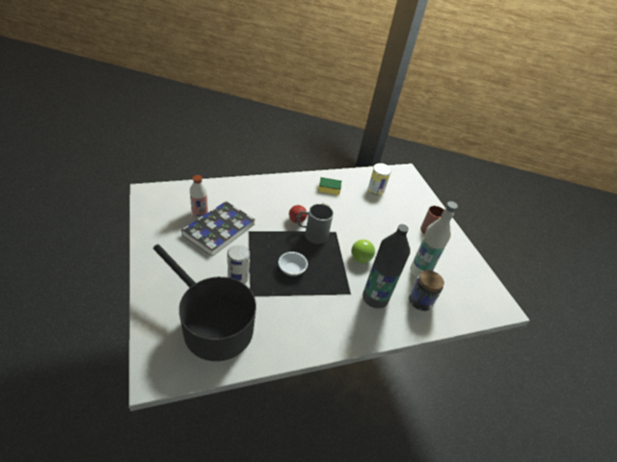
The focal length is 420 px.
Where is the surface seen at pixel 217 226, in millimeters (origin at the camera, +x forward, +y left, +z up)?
(1430, 312, 15)

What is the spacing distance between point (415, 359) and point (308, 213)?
107.1 centimetres

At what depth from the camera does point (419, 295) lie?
4.178 ft

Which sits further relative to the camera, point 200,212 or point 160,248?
point 200,212

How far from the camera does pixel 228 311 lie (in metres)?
1.221

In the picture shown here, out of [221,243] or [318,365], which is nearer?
[318,365]

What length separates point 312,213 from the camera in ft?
4.819

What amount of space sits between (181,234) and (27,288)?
1179 millimetres

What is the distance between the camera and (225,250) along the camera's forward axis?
1.392 meters

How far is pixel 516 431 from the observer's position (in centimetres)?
185.2

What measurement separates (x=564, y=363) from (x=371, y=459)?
117.4 centimetres

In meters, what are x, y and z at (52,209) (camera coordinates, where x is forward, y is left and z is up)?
(2.452, 1.503, 0.127)

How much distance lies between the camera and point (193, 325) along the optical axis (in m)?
1.172

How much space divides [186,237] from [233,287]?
326mm

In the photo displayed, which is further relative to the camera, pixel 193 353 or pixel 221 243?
pixel 221 243

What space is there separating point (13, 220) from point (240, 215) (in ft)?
5.456

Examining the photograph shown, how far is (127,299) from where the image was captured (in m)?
2.080

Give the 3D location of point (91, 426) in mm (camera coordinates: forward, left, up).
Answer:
(1647, 857, -774)

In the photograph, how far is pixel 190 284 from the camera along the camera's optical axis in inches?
44.79

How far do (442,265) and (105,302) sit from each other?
1.598 metres

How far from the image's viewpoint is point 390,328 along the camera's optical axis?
4.117ft
